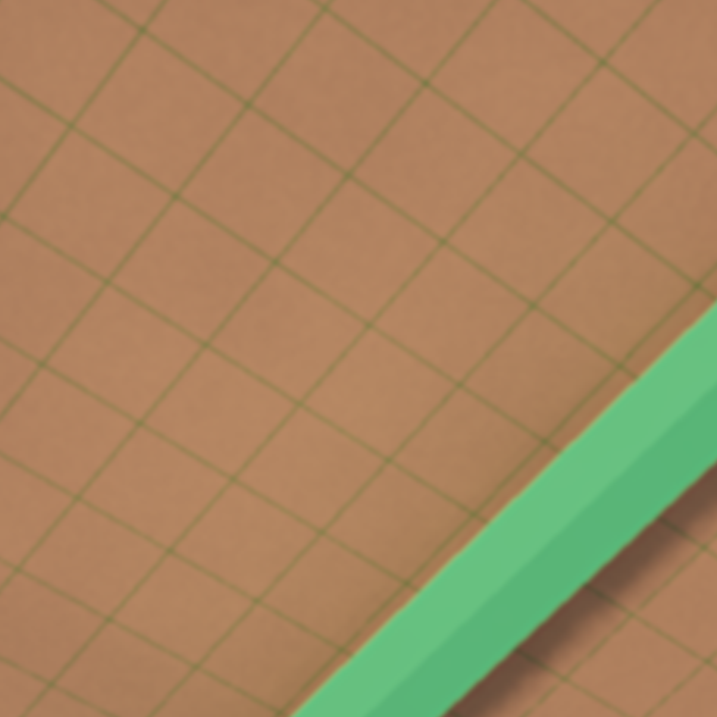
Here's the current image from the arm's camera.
What's the camera's distance to the pencil at (521, 565) in mm? Roughly is fine. Tell me briefly. Its depth is about 141 mm.
How far are the pencil at (521, 565) and the surface at (342, 104) from each other in mm? Roughly is fine. Tell me briefly. About 41 mm.
Out of the surface at (580, 674) and the surface at (342, 104), which is closer in? Tell me briefly. The surface at (342, 104) is the nearer one.
Does the surface at (364, 70) lie farther from the camera than the surface at (693, 680)? No
Could you work out the distance between the surface at (693, 680) and the surface at (580, 674) in mm? Roughly is fine. Tell me briefly. Close to 11 mm.
depth from camera for the surface at (671, 117)
Use mm. Roughly is fine. Tell me briefly. Looks like 131 mm.
